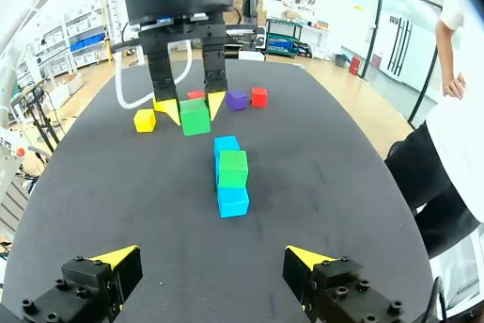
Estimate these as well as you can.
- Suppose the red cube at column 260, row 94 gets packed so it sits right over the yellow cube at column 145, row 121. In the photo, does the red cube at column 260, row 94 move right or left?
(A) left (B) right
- (A)
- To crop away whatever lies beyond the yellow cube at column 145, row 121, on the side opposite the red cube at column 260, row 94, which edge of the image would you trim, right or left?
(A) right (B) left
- (B)
